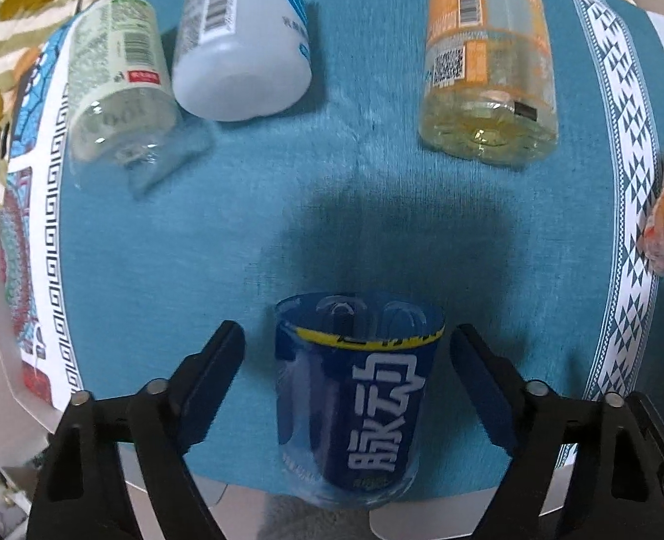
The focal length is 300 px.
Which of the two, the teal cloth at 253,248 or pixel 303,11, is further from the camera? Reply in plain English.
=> Out of the teal cloth at 253,248 and pixel 303,11, the one further from the camera is the teal cloth at 253,248.
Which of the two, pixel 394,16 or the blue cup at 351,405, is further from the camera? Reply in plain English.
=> Out of pixel 394,16 and the blue cup at 351,405, the one further from the camera is pixel 394,16.
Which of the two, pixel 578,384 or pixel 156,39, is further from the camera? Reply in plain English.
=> Out of pixel 578,384 and pixel 156,39, the one further from the camera is pixel 578,384.
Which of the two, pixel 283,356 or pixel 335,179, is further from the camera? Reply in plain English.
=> Out of pixel 283,356 and pixel 335,179, the one further from the camera is pixel 335,179.
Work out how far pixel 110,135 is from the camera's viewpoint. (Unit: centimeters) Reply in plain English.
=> The depth of pixel 110,135 is 10.4 centimeters.
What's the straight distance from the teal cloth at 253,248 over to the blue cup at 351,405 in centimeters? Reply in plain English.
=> The straight-line distance between the teal cloth at 253,248 and the blue cup at 351,405 is 9.2 centimeters.
